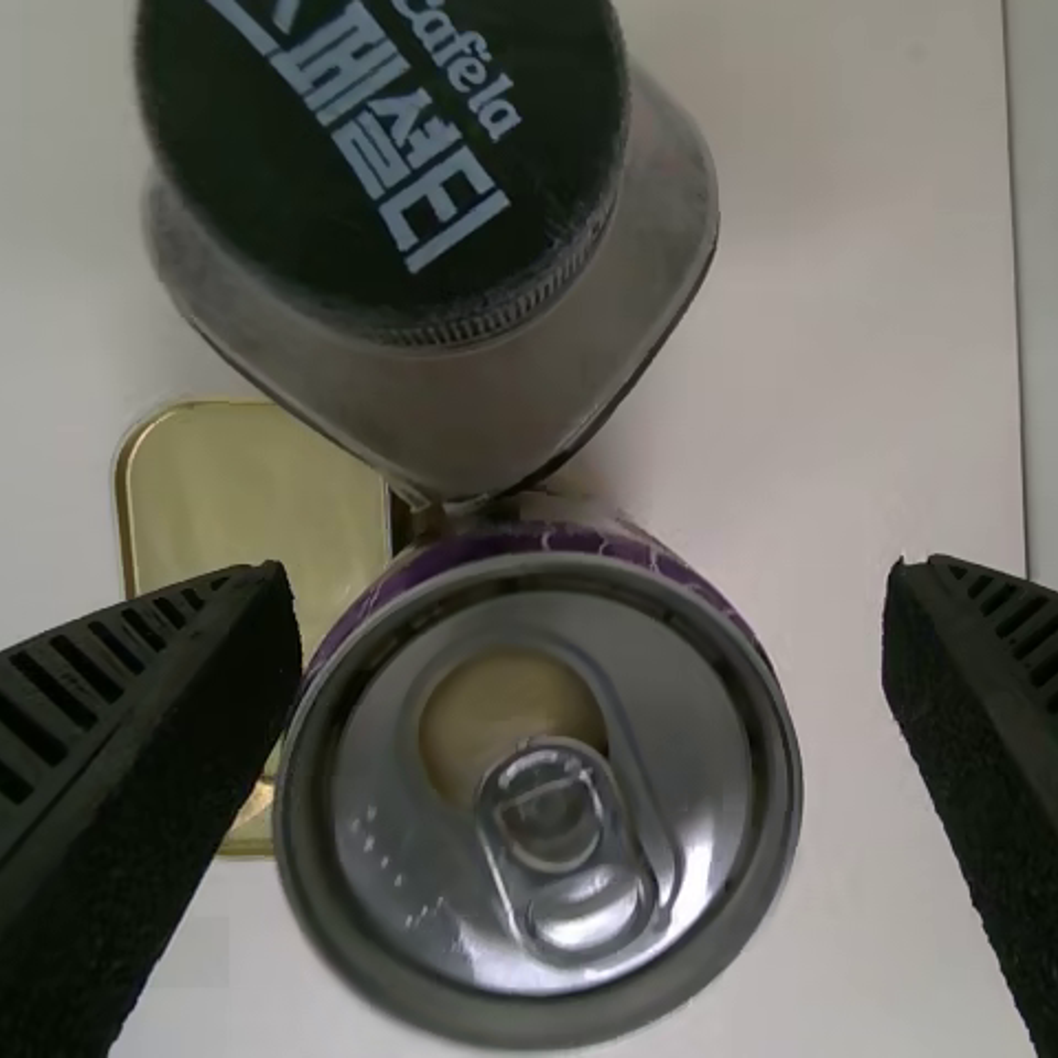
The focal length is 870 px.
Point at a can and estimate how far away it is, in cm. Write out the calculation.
Location: (543, 794)
Opposite edges: (371, 997), (704, 580)
Span in pixels = √((704 − 371)² + (997 − 580)²) = 534 px
Real span ≈ 5.6 cm
Depth = focal length × real span / span in pixels = 870 × 5.6 / 534 = 9.1 cm
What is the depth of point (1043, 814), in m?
0.071
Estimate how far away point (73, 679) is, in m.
0.084
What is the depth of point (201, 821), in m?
0.088
